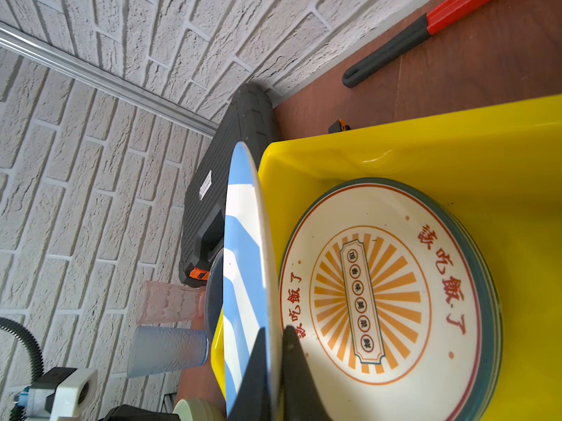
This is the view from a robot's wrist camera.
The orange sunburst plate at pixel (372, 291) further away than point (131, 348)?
nope
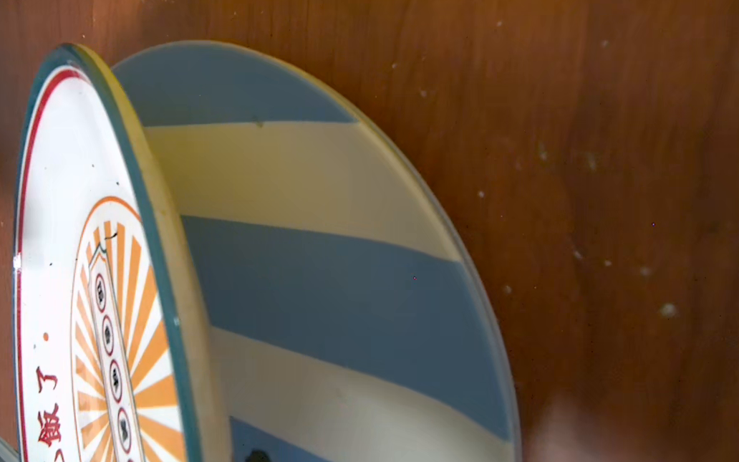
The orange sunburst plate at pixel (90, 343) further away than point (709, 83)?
yep
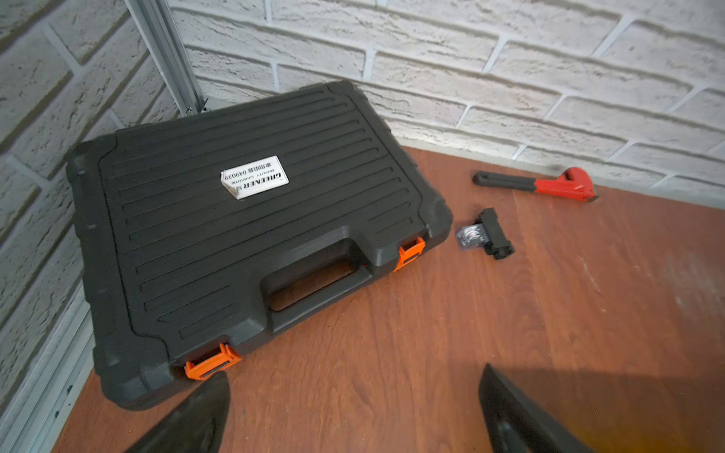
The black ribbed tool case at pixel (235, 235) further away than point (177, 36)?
nope
